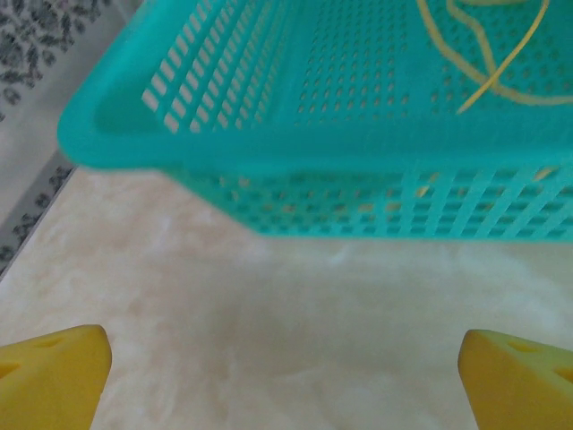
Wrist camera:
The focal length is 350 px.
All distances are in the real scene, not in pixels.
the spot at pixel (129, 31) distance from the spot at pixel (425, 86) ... 18 cm
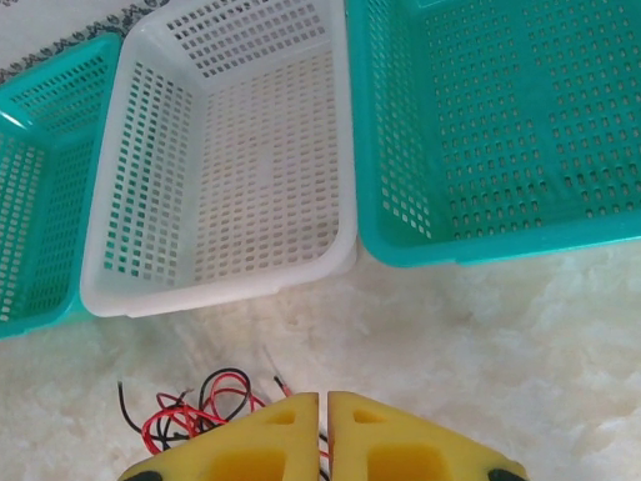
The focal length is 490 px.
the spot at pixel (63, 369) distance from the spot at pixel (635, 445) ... 55 cm
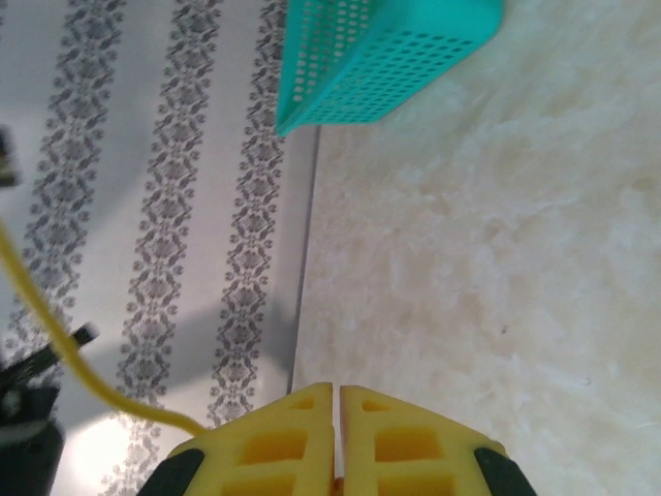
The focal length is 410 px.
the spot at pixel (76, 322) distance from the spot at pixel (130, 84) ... 35 cm
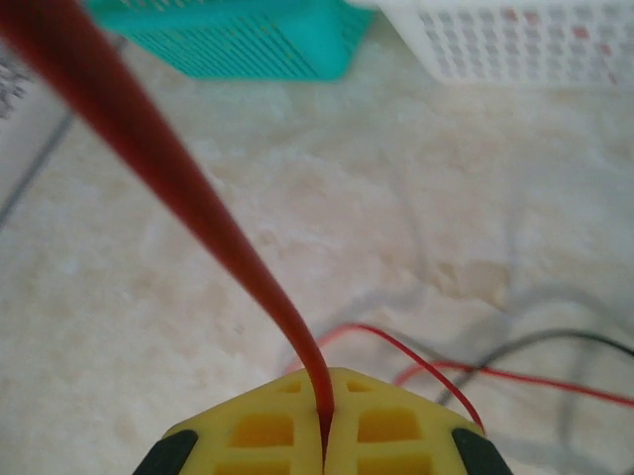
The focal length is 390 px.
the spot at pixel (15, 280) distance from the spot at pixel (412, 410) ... 47 cm
